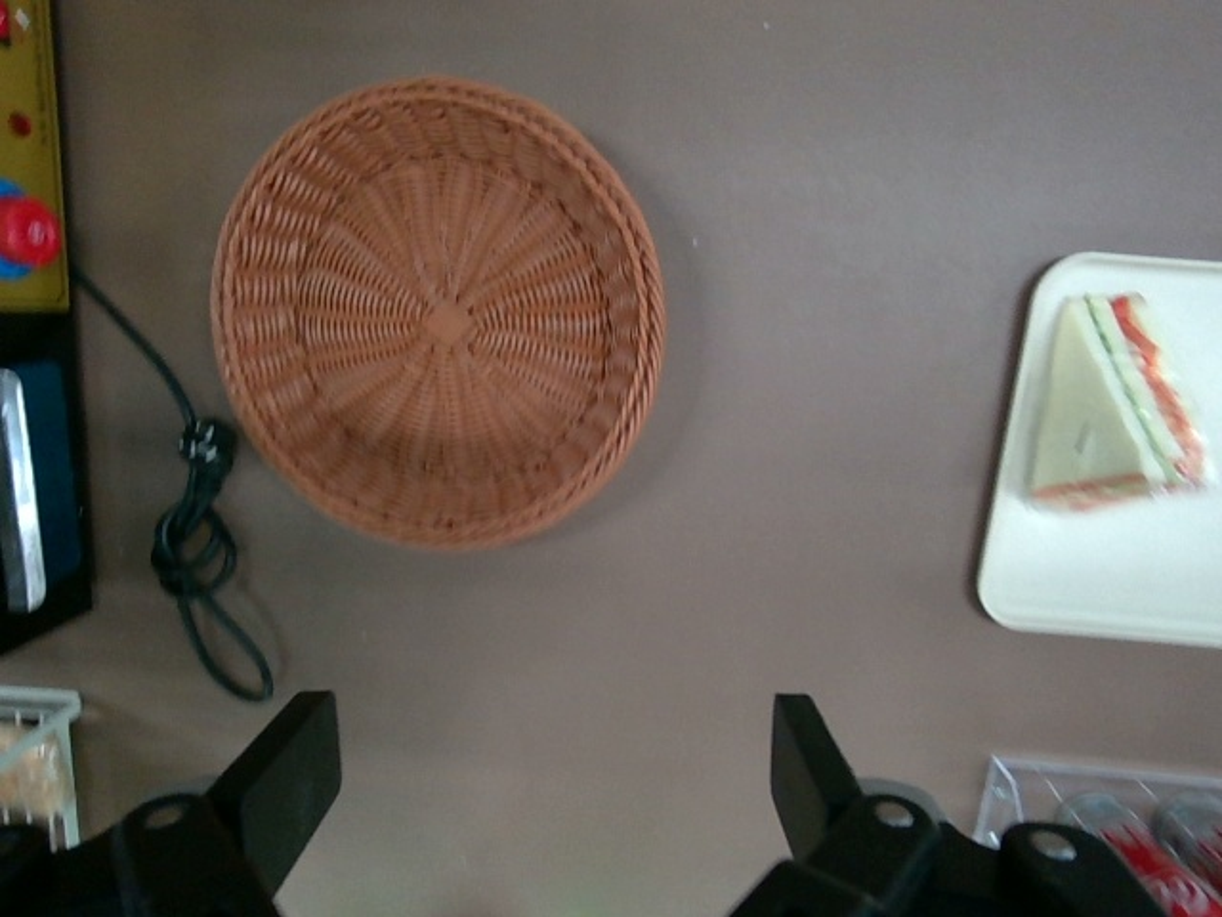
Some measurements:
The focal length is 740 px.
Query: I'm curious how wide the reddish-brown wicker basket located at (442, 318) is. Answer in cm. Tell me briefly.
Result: The width across the reddish-brown wicker basket located at (442, 318) works out to 28.8 centimeters.
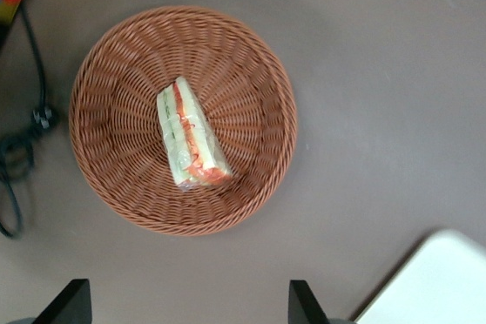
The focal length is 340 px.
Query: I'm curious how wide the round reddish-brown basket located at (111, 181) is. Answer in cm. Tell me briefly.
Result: The width across the round reddish-brown basket located at (111, 181) works out to 28.9 centimeters.
